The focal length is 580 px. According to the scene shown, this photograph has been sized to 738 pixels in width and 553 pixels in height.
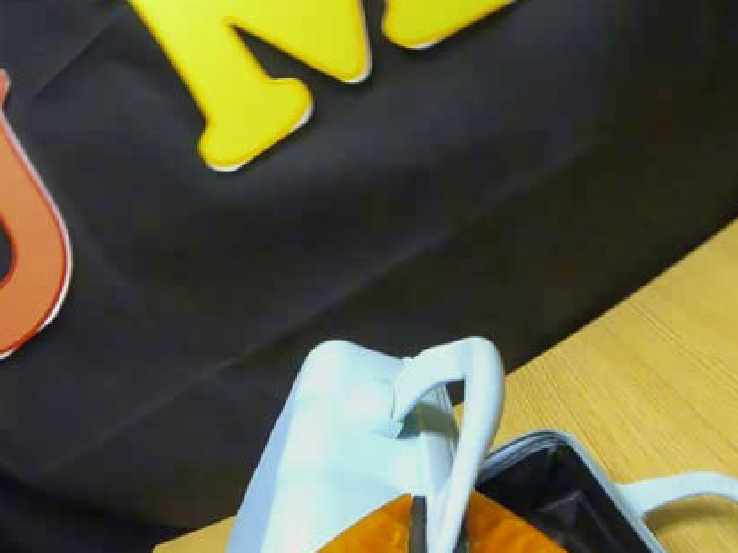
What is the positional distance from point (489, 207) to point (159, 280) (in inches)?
13.08

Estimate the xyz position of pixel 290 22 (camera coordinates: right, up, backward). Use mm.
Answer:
(-77, 258, -465)

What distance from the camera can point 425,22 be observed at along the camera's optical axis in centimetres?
46.7

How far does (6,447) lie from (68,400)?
14.0 centimetres

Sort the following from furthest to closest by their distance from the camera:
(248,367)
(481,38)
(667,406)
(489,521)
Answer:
(248,367) → (481,38) → (667,406) → (489,521)

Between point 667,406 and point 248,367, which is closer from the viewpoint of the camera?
point 667,406

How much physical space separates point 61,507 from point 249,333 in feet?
1.328

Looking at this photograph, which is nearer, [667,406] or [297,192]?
[667,406]

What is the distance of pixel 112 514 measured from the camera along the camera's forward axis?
619 mm

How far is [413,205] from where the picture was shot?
0.520 metres

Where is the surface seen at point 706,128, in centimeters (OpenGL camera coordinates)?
(35.1, 17.6, -50.2)

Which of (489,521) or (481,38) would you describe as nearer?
(489,521)

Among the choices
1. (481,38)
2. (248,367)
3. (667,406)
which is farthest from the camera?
(248,367)

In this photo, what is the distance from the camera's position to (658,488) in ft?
0.994

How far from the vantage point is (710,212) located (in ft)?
1.739

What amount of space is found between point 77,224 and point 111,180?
0.065m

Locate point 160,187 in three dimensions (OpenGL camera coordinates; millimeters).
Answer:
(-201, 94, -514)

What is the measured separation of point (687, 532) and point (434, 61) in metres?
0.476

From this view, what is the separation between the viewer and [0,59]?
478mm

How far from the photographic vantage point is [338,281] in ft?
1.774

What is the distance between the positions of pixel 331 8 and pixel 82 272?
38.2cm

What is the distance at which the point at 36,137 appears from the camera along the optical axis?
0.501m

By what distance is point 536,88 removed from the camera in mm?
488
